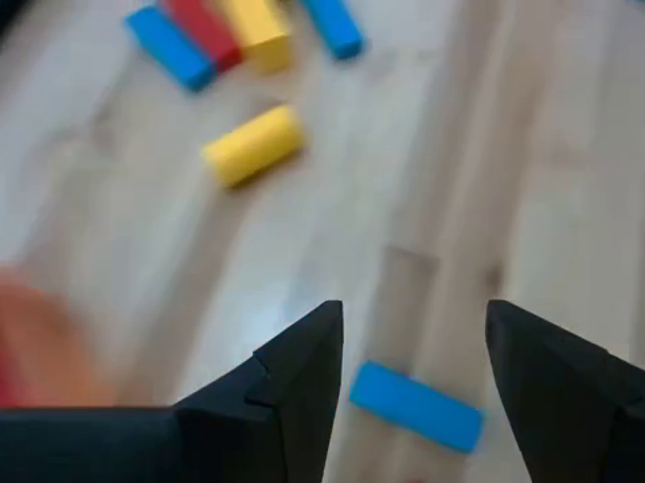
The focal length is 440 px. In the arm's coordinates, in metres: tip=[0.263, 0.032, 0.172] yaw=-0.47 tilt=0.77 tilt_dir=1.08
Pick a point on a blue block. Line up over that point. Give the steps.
Blue block: pixel (414, 404)
Spot straight below the gripper: (388, 386)
Offset right in the image ≈ 0.014 m
Offset up in the image ≈ -0.010 m
Image right, in the arm's axes = (cos(yaw), sin(yaw)) = (cos(-0.47), sin(-0.47)) = (0.892, -0.453)
Image up, in the arm's axes = (-sin(yaw), cos(yaw)) = (0.453, 0.892)
Move = offset right · image right + offset up · image up = 0.014 · (0.892, -0.453) + (-0.010) · (0.453, 0.892) = (0.008, -0.015) m
Goal = tip + move = (0.263, 0.032) + (0.008, -0.015) = (0.271, 0.017) m
Length of the move = √(0.008² + (-0.015)²) = 0.017 m
Lined up already (within 0.02 m)? 0.017 < 0.02, so yes
